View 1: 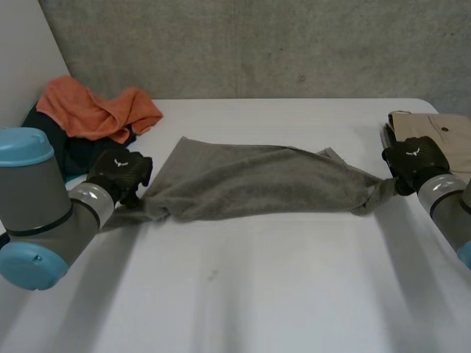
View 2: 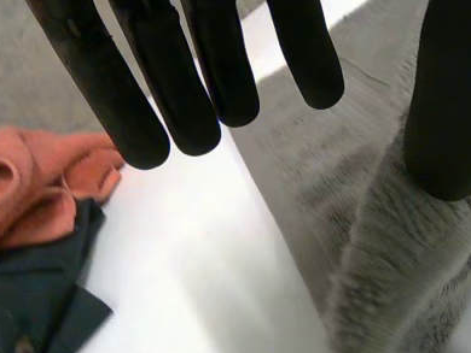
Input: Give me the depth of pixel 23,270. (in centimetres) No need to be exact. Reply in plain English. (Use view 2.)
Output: I'd estimate 30 cm.
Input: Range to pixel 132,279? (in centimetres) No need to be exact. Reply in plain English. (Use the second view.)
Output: Its depth is about 29 cm.
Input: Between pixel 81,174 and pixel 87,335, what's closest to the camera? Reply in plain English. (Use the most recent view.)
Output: Pixel 87,335 sits closer.
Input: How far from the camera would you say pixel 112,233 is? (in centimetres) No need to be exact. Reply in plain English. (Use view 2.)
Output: I'd say 35 cm.
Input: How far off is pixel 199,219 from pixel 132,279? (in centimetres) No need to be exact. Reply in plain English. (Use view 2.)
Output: It comes to 5 cm.
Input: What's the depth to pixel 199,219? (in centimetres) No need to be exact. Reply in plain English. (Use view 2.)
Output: 30 cm or so.
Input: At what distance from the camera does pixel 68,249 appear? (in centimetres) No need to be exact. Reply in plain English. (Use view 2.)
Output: About 34 cm.
